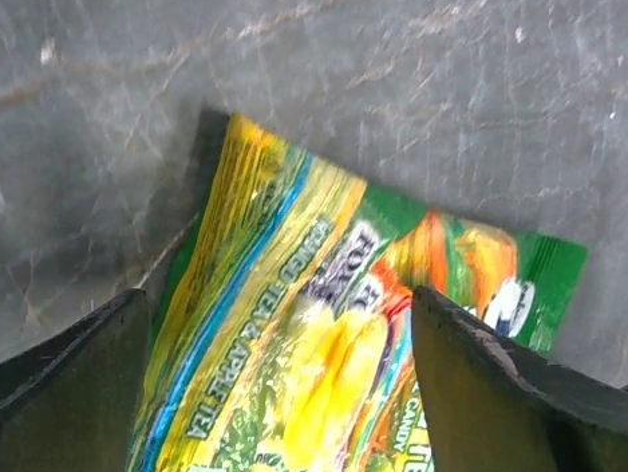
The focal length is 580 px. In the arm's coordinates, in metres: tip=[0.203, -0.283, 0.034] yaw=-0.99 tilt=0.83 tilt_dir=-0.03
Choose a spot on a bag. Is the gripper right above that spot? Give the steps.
Bag: pixel (311, 351)
Going straight down, the gripper lands at: (265, 296)
Error right in the image: about 0.014 m
Error up in the image: about -0.019 m
Image right, in the arm's axes = (cos(yaw), sin(yaw)) = (cos(-0.99), sin(-0.99)) = (0.549, -0.836)
Image up, in the arm's axes = (-sin(yaw), cos(yaw)) = (0.836, 0.549)
Move = error right * image right + error up * image up = 0.014 * (0.549, -0.836) + (-0.019) * (0.836, 0.549) = (-0.008, -0.022) m
Target = tip + move = (0.203, -0.283) + (-0.008, -0.022) = (0.195, -0.305) m
Length of the move = sqrt((-0.008)^2 + (-0.022)^2) = 0.023 m
Lined up (within 0.02 m)? 0.023 >= 0.02, so no
